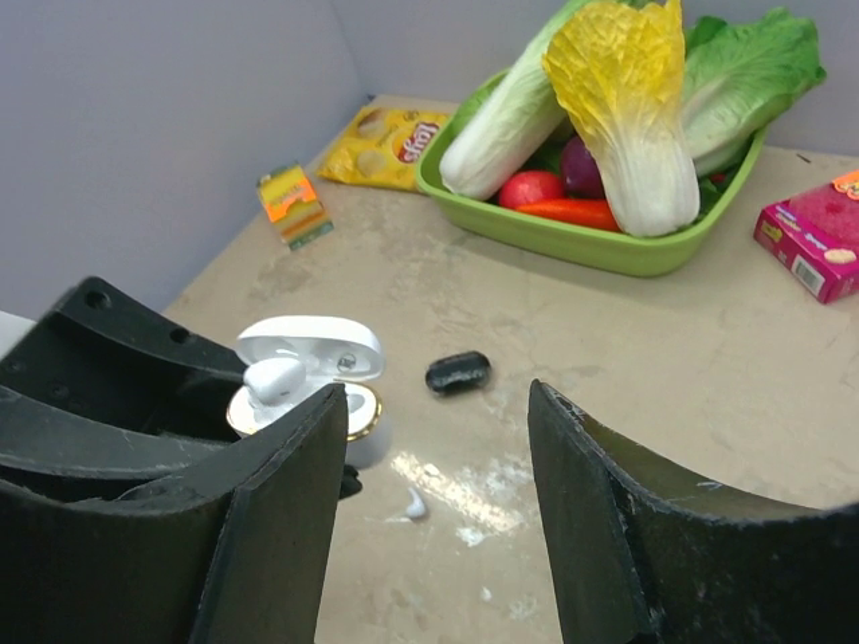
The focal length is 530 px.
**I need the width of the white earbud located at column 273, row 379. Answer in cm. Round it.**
My estimate is 2 cm.

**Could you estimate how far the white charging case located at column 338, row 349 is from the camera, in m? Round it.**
The camera is 0.17 m from the white charging case located at column 338, row 349.

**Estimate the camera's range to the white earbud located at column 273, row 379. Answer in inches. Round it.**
Close to 7 in.

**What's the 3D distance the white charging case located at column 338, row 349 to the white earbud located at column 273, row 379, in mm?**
Best guess: 23 mm.

